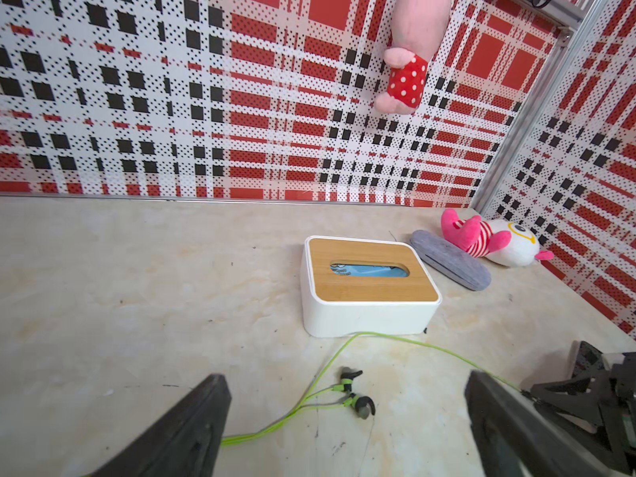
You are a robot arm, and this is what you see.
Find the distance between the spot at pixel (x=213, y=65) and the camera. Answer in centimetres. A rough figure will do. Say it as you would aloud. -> Forty-five centimetres.
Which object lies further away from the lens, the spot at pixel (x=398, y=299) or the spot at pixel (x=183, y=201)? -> The spot at pixel (x=183, y=201).
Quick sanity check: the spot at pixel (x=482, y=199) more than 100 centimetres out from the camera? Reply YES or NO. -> NO.
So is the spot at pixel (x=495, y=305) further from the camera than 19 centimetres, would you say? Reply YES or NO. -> YES.
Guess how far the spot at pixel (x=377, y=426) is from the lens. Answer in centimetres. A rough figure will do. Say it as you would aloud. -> Twenty-seven centimetres.
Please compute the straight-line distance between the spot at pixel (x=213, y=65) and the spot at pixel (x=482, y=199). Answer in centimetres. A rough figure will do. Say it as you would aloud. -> Seventy-seven centimetres.
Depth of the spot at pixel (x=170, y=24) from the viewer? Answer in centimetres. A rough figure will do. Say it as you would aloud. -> Forty-one centimetres.
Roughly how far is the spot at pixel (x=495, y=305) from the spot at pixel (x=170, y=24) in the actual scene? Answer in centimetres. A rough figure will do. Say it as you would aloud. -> Sixty-six centimetres.
